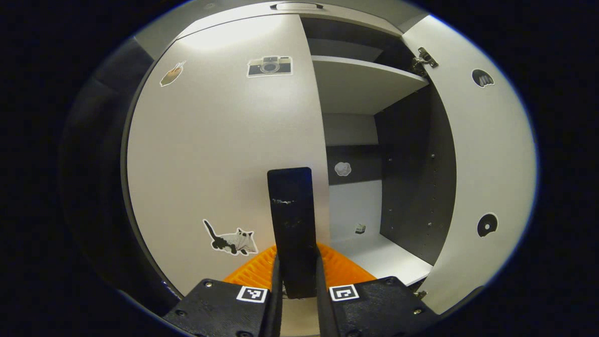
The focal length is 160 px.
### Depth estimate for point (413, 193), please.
around 304 mm

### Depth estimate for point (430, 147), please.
around 234 mm

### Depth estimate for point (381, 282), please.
around 58 mm

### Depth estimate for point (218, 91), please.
around 133 mm

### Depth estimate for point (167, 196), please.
around 126 mm

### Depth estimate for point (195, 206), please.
around 130 mm

